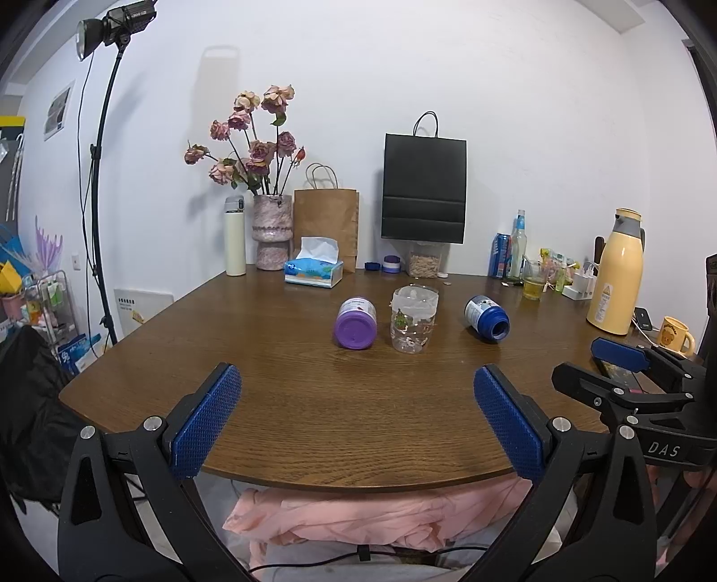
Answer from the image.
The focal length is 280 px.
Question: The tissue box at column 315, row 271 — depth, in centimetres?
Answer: 69.6 centimetres

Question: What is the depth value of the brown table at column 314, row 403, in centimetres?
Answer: 29.2 centimetres

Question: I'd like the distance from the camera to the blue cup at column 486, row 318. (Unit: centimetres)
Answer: 44.0 centimetres

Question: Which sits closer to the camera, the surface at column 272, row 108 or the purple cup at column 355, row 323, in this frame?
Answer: The purple cup at column 355, row 323

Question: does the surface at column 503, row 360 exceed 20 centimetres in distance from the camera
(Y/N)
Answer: Y

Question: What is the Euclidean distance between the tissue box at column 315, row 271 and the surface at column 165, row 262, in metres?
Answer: 0.732 metres

